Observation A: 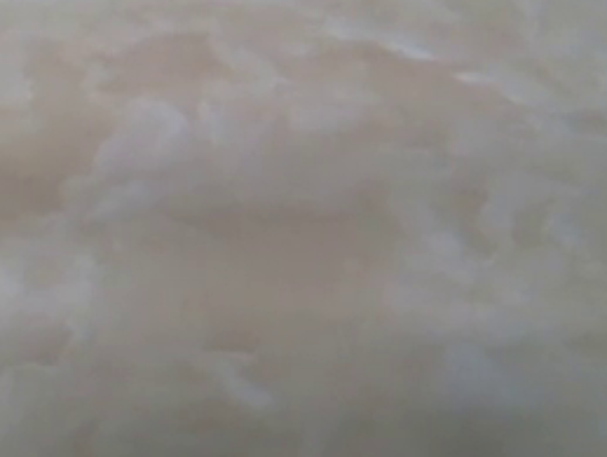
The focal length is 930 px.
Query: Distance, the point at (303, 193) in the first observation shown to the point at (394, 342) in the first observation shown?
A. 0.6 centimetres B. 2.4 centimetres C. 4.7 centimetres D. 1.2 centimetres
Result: C. 4.7 centimetres
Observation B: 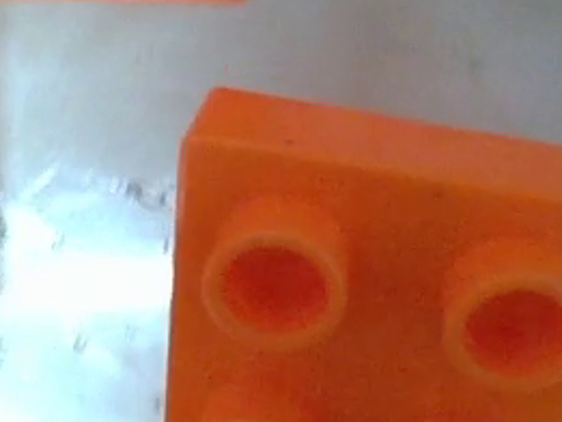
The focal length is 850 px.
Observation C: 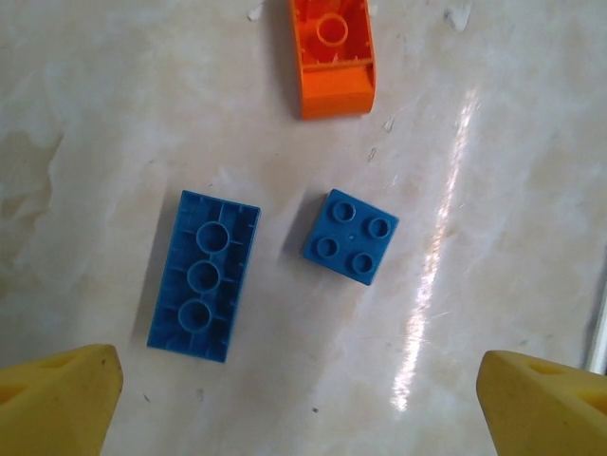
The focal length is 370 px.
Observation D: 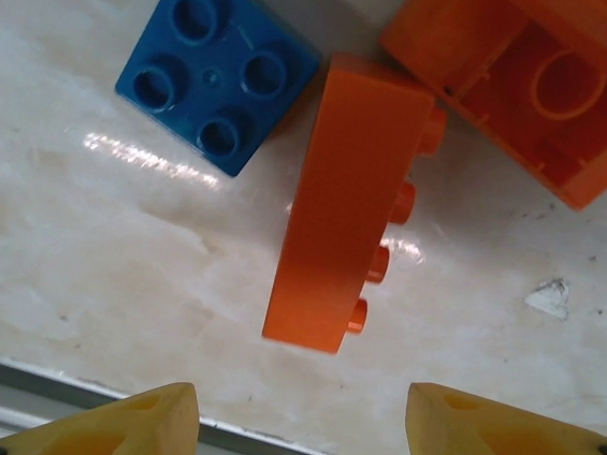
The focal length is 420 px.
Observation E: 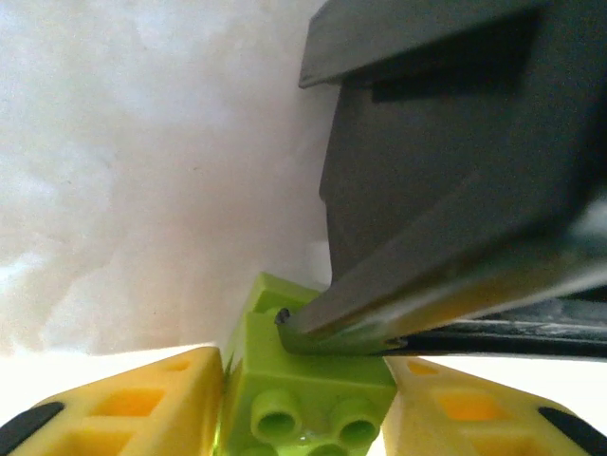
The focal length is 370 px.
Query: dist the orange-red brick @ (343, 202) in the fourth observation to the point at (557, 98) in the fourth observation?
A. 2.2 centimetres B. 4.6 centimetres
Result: B. 4.6 centimetres
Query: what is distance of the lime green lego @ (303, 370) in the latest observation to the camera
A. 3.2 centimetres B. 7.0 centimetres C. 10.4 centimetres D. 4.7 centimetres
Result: B. 7.0 centimetres
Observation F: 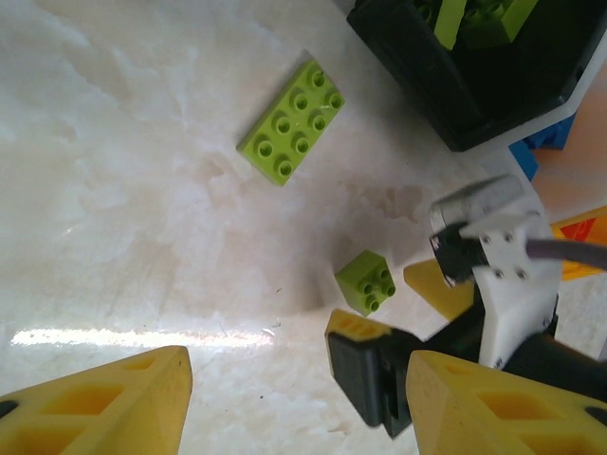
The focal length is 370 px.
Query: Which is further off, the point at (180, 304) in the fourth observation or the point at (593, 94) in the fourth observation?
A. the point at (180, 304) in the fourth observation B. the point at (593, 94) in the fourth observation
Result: A. the point at (180, 304) in the fourth observation
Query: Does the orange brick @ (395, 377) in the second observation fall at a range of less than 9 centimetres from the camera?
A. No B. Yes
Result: B. Yes
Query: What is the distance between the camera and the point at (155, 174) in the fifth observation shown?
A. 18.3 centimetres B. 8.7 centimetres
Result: B. 8.7 centimetres
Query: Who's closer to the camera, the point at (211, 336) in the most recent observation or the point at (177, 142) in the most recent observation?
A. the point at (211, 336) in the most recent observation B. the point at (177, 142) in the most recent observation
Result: B. the point at (177, 142) in the most recent observation
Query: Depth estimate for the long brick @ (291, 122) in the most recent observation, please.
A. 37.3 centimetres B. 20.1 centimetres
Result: B. 20.1 centimetres
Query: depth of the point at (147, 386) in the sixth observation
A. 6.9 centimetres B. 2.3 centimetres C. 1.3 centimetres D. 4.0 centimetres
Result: A. 6.9 centimetres
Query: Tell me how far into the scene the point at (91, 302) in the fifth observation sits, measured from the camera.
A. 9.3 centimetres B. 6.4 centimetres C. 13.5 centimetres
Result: A. 9.3 centimetres
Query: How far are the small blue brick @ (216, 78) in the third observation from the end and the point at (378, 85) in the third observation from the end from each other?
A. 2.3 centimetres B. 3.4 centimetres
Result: B. 3.4 centimetres
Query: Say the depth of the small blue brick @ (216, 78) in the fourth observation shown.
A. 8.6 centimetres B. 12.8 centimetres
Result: A. 8.6 centimetres
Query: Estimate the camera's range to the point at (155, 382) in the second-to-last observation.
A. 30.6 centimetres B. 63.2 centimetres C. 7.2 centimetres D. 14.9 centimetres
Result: C. 7.2 centimetres
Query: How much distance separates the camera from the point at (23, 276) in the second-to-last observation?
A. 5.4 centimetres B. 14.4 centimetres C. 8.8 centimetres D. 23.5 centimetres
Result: C. 8.8 centimetres
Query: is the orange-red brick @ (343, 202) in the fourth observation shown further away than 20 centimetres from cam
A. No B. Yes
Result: A. No
